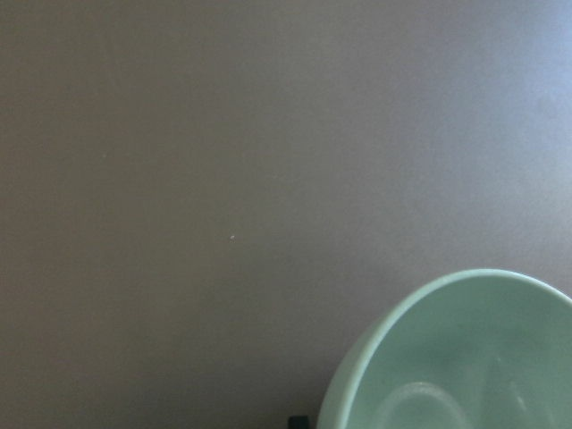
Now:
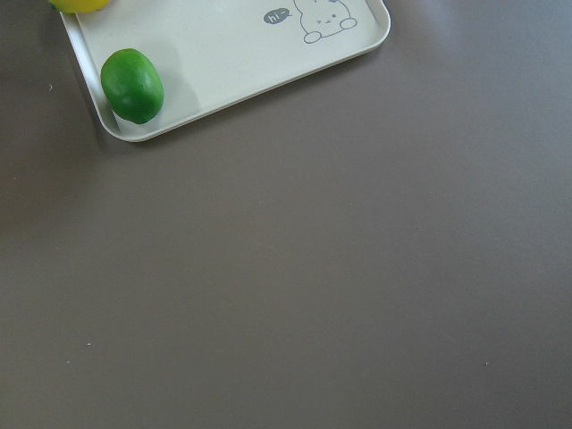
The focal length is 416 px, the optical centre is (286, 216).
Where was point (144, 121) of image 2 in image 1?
out of view
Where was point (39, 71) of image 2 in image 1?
out of view
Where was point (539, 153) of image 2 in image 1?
[418, 205]
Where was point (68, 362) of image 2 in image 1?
out of view
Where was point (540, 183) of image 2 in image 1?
[410, 253]
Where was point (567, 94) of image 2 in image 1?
[471, 135]
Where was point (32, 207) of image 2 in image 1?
out of view
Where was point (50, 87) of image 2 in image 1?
out of view
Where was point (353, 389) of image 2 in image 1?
out of view
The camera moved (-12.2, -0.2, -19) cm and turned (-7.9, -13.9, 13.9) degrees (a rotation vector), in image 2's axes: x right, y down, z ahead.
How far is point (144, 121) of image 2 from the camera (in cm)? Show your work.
Same point in image 1: out of view, so can't triangulate
Depth by eye ≈ 39.4 cm
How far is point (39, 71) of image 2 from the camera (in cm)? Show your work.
Same point in image 1: out of view, so can't triangulate
Depth by eye ≈ 42.0 cm
